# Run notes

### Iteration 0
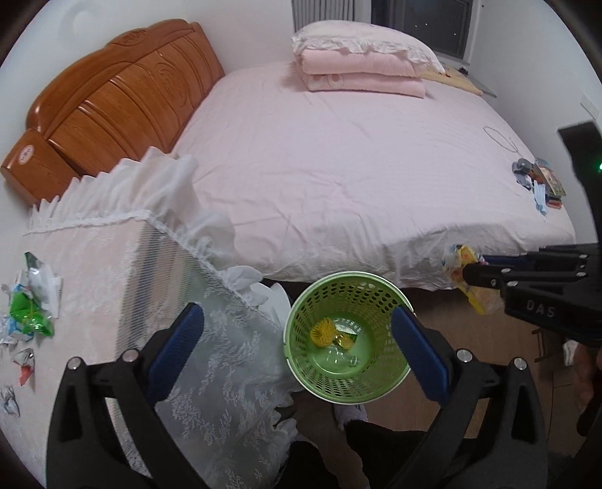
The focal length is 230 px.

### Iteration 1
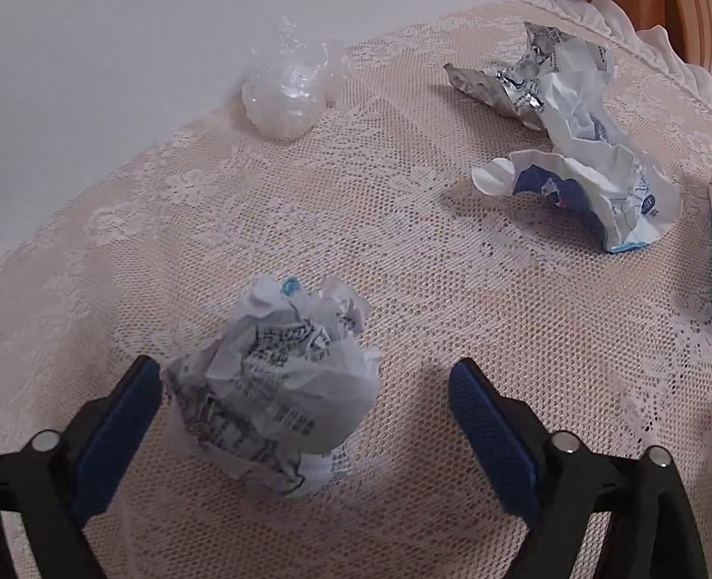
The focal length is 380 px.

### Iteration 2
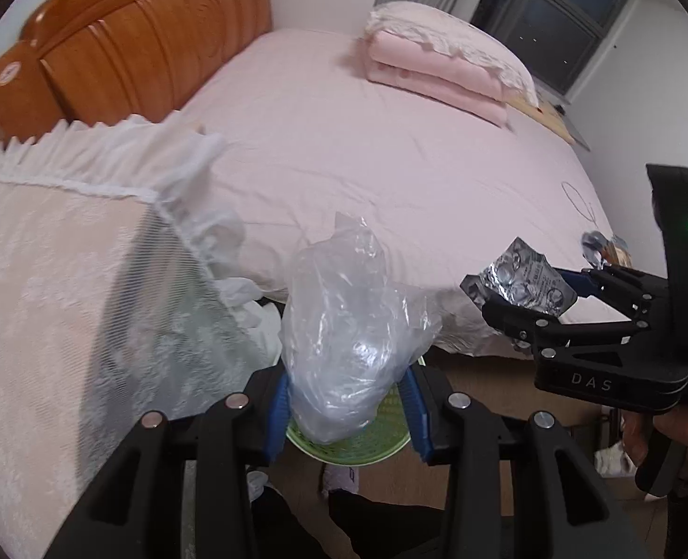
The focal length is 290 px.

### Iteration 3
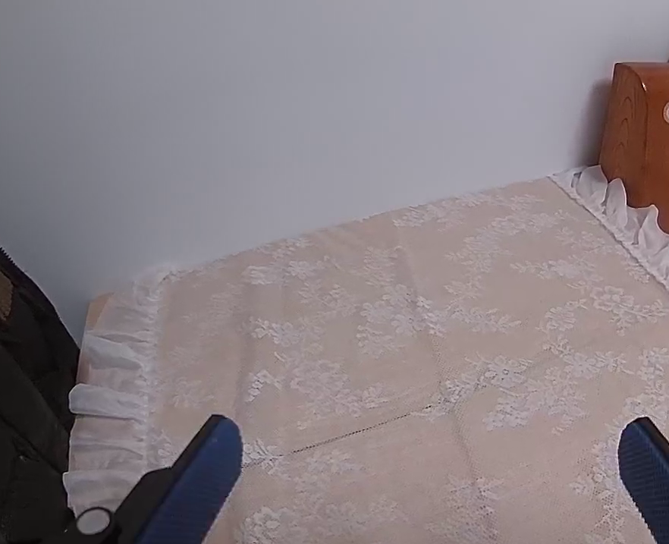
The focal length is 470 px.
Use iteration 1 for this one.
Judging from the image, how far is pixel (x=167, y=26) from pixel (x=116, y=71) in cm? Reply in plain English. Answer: Best guess: 4 cm.
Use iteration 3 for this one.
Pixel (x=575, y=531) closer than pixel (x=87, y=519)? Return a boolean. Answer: False
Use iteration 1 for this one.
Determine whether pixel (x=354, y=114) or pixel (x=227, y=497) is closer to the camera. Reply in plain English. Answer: Going with pixel (x=227, y=497).
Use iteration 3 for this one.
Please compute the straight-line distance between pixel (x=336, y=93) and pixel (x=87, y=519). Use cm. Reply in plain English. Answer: Just about 51 cm.
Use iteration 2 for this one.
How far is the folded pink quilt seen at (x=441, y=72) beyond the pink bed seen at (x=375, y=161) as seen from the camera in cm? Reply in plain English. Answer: Looks like 12 cm.
